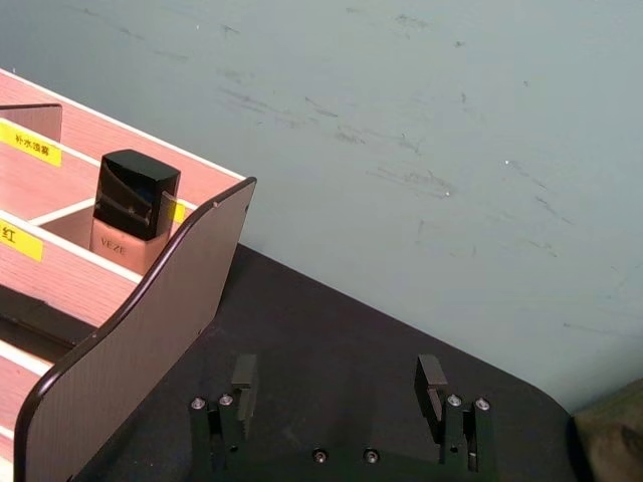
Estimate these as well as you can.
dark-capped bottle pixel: column 136, row 217
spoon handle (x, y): No spoon handle in this image.
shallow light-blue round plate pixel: No shallow light-blue round plate in view.
